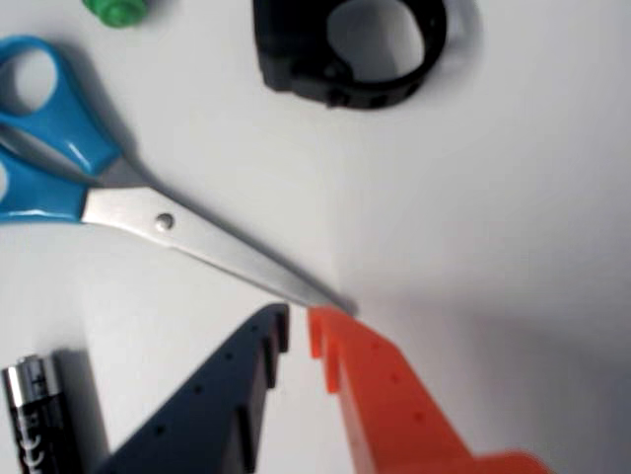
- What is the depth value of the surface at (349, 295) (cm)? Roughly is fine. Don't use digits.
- seventeen centimetres
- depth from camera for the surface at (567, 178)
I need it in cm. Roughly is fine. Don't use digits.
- seventeen centimetres
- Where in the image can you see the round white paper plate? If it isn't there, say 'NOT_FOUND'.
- NOT_FOUND
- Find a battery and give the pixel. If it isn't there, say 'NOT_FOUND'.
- (35, 414)
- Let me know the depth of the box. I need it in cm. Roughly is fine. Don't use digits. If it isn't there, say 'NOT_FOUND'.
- NOT_FOUND
